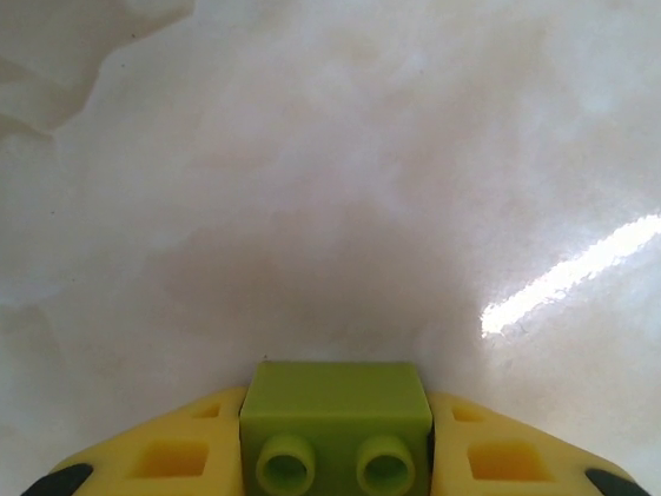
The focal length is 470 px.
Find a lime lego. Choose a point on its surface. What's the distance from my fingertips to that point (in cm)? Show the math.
Where the fingertips would meet: at (337, 418), depth ~ 9.4 cm
Lime lego: at (336, 416), depth ~ 7.5 cm
Ahead = object depth - fingertip depth = 7.5 - 9.4 = -1.9 cm
Right of the fingertips ~ 0.0 cm
Down from the fingertips ~ -0.7 cm
Straight-line distance = sqrt(ahead**2 + right**2 + down**2) = sqrt((-1.9)**2 + 0.0**2 + (-0.7)**2) = 2.0 cm
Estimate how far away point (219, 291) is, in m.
0.091
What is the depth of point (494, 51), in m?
0.080
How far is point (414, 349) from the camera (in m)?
0.093
